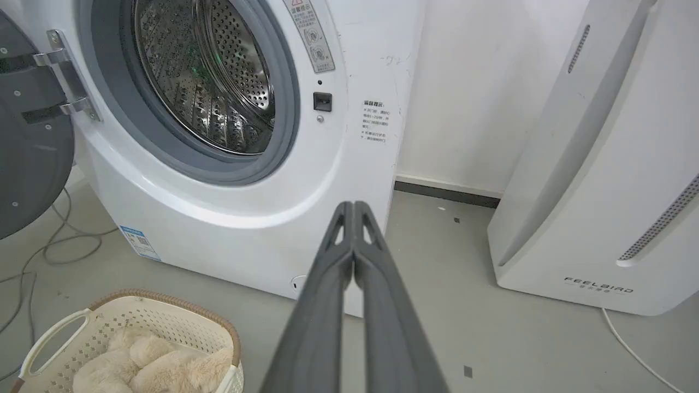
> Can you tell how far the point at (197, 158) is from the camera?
around 48.5 cm
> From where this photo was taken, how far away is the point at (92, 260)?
around 70.4 cm
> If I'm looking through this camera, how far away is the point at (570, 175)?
around 48.6 cm
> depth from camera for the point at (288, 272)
around 54.0 cm
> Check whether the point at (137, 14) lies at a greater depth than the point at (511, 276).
nope
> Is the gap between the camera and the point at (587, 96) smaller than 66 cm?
yep
